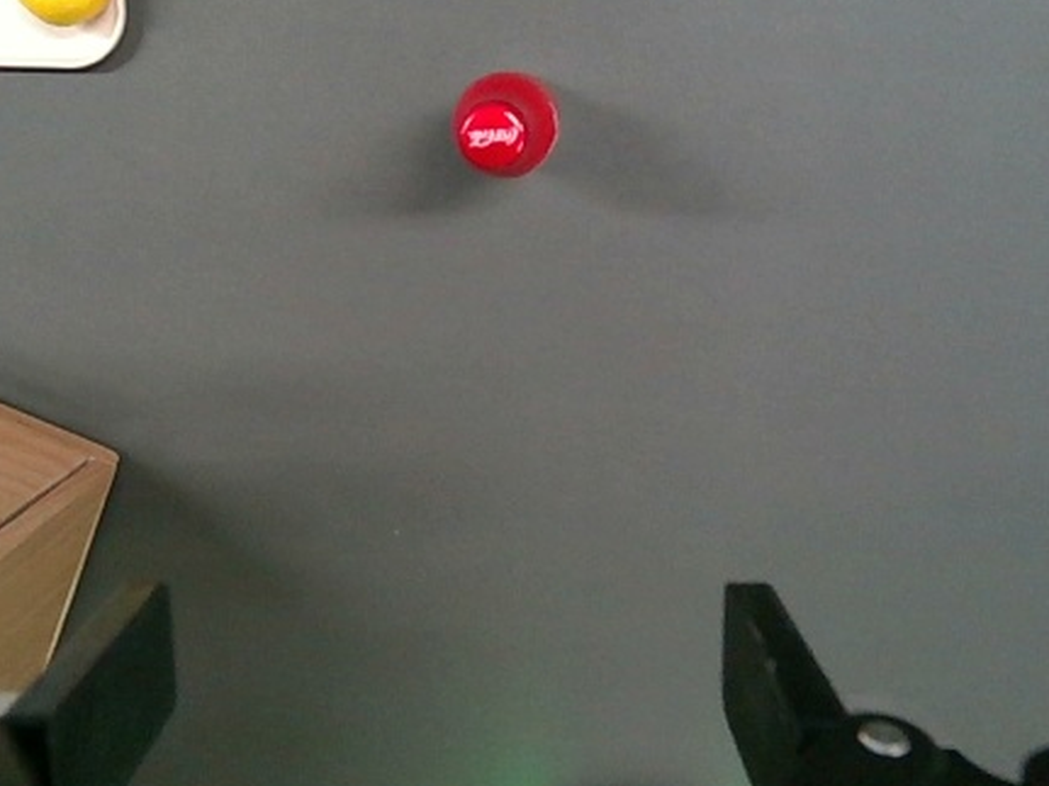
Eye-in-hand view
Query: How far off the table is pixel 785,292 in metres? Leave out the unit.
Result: 0.000
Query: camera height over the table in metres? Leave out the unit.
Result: 0.581
